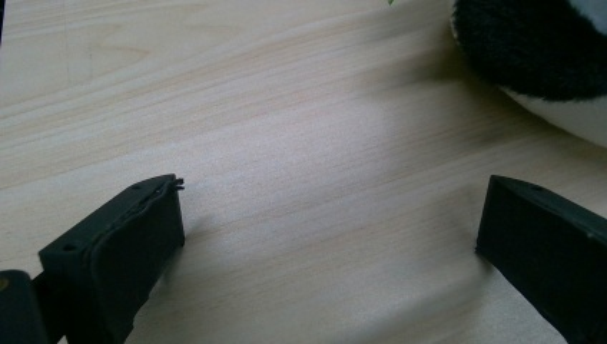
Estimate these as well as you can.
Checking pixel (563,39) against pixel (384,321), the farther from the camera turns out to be pixel (384,321).
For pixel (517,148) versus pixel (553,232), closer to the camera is pixel (553,232).
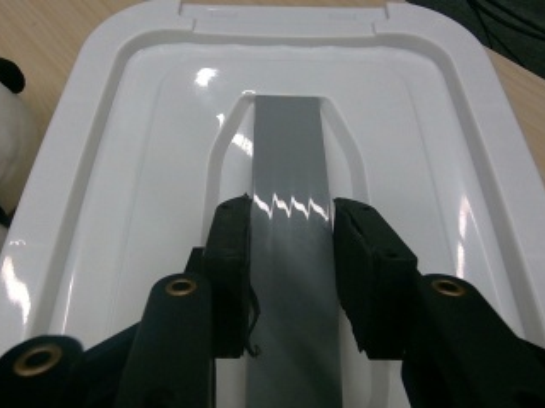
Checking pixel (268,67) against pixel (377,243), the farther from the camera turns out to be pixel (268,67).
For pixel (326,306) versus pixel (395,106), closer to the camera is pixel (326,306).
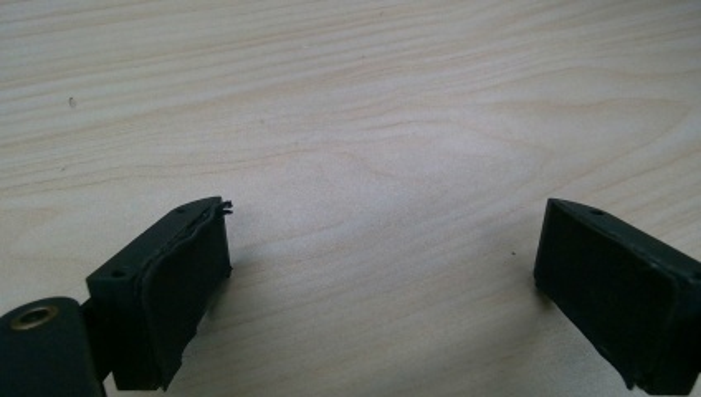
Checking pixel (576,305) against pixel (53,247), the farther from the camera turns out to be pixel (53,247).
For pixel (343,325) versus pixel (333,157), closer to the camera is pixel (343,325).
